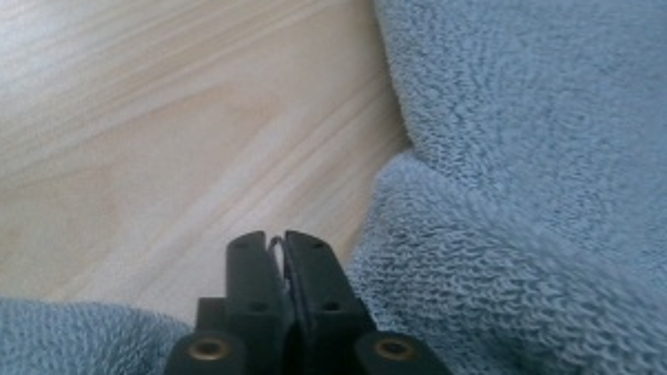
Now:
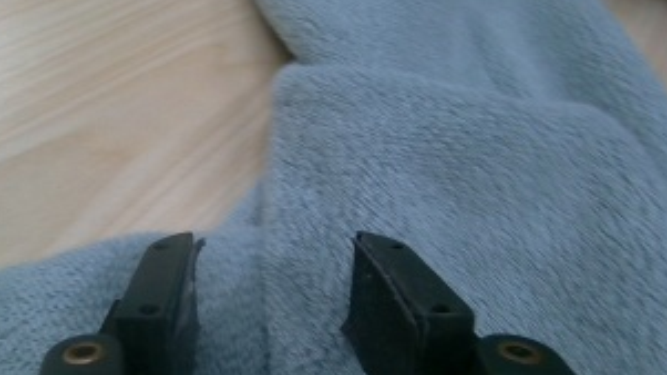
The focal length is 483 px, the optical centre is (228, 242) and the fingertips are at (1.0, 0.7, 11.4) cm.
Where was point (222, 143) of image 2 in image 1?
[361, 108]
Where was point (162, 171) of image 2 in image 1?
[305, 133]
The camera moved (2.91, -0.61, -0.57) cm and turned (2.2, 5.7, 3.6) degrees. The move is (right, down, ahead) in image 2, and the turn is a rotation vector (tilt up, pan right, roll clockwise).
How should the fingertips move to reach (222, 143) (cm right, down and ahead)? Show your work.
Same point in image 1: (361, 108)
Lens distortion: small
Without the rotation = (361, 108) rotated by (-2.2, -5.7, -3.6) degrees = (302, 124)
Disparity in x = 302 - 222 = 80 px
Pixels from centre = 302 - 228 = 74 px
Depth = (focal length * move right - pixels from centre * move ahead) / disparity = (483 * 2.91 - 74 * (-0.57)) / 80 = (1405.53 - (-42.18)) / 80 = 1447.71 / 80 = 18.1 cm
Right of the camera = (x - centre x) * depth / focal length = (222 - 228) * 18.1 / 483 = -0.2 cm
Down from the camera = (y - centre y) * depth / focal length = (143 - 242) * 18.1 / 483 = -3.7 cm
From the fingertips = (right, down, depth) - fingertips = (-0.2, -3.7, 18.1) - (1.0, 0.7, 11.4) = (-1.2, -4.4, 6.7) cm
Between the fingers? no
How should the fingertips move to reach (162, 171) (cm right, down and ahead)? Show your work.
Same point in image 1: (305, 133)
Lens distortion: small
Without the rotation = (305, 133) rotated by (-2.2, -5.7, -3.6) degrees = (250, 150)
Disparity in x = 250 - 162 = 88 px
Pixels from centre = 250 - 228 = 22 px
Depth = (focal length * move right - pixels from centre * move ahead) / disparity = (483 * 2.91 - 22 * (-0.57)) / 88 = (1405.53 - (-12.54)) / 88 = 1418.07 / 88 = 16.1 cm
Right of the camera = (x - centre x) * depth / focal length = (162 - 228) * 16.1 / 483 = -2.2 cm
Down from the camera = (y - centre y) * depth / focal length = (171 - 242) * 16.1 / 483 = -2.4 cm
From the fingertips = (right, down, depth) - fingertips = (-2.2, -2.4, 16.1) - (1.0, 0.7, 11.4) = (-3.2, -3.1, 4.7) cm
Between the fingers? no
